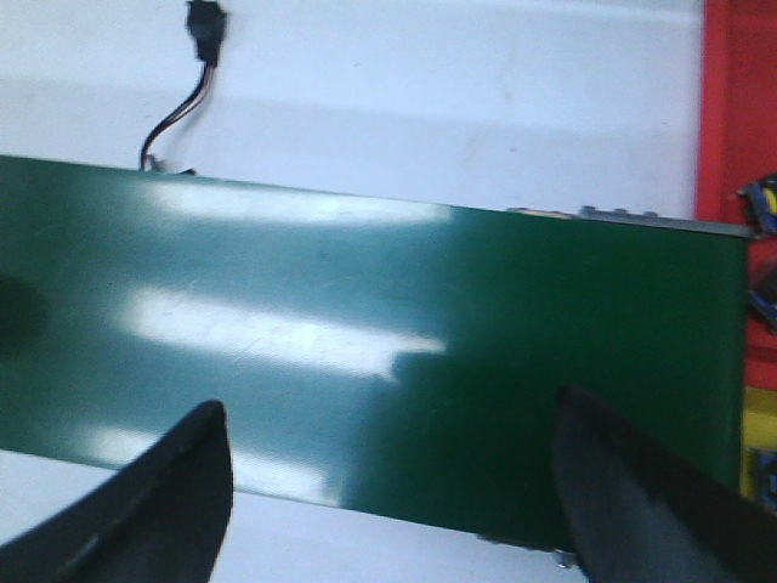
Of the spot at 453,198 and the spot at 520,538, the spot at 520,538 is higher.
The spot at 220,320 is 0.071 m above the table.
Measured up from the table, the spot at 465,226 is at 0.071 m.
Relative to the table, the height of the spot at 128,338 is 0.071 m.
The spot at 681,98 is 0.000 m above the table.
